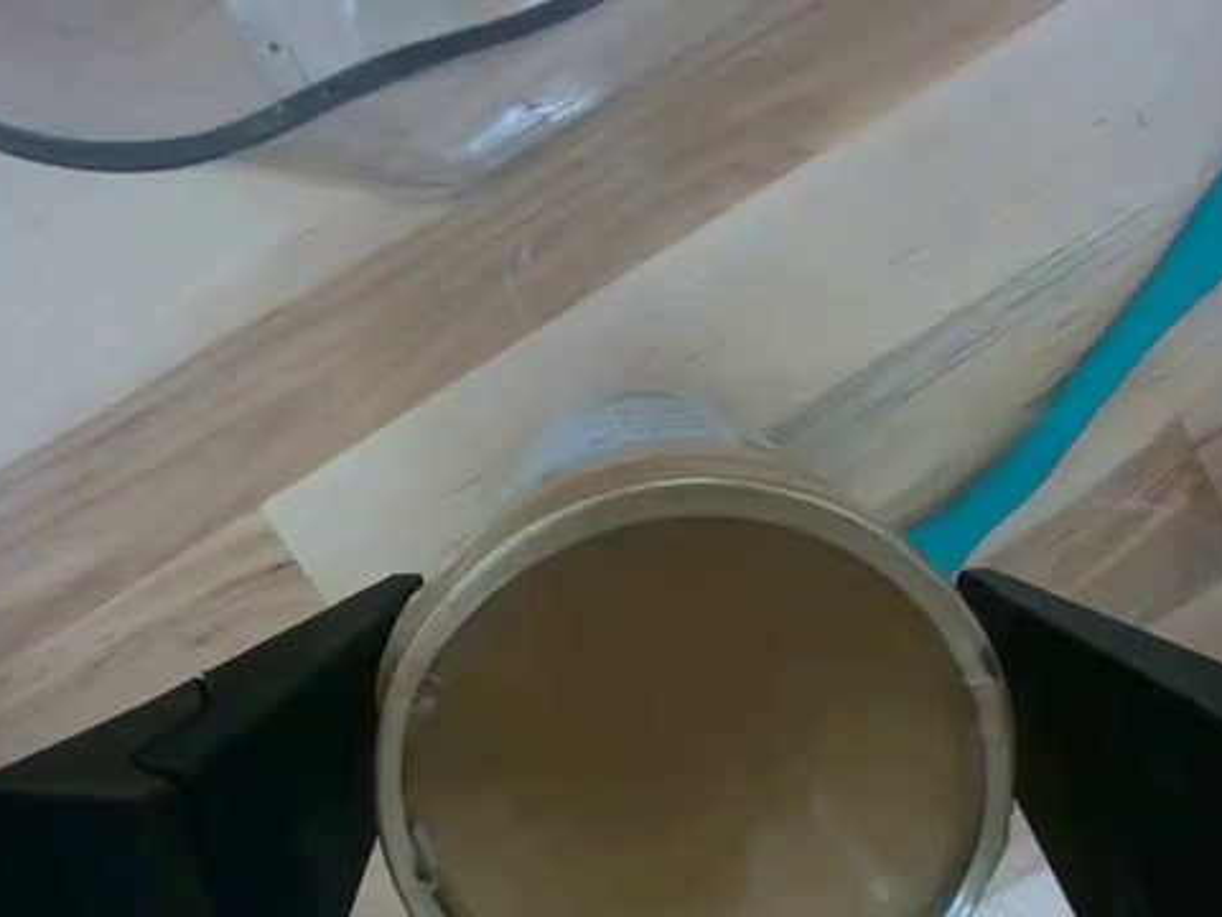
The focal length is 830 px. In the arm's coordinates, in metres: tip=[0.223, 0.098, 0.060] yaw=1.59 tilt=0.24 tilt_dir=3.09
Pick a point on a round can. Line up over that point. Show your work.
Round can: pixel (696, 689)
Spot straight below the gripper: (705, 610)
Error right in the image ≈ -0.005 m
Error up in the image ≈ 0.002 m
Image right, in the arm's axes = (cos(yaw), sin(yaw)) = (cos(1.59), sin(1.59)) = (-0.019, 1.000)
Image up, in the arm's axes = (-sin(yaw), cos(yaw)) = (-1.000, -0.019)
Move = error right · image right + error up · image up = -0.005 · (-0.019, 1.000) + 0.002 · (-1.000, -0.019) = (-0.002, -0.005) m
New position = tip + move = (0.223, 0.098) + (-0.002, -0.005) = (0.221, 0.093) m
Distance to move = √((-0.002)² + (-0.005)²) = 0.005 m
Lined up before the move (within 0.02 m)? 0.005 < 0.02, so yes
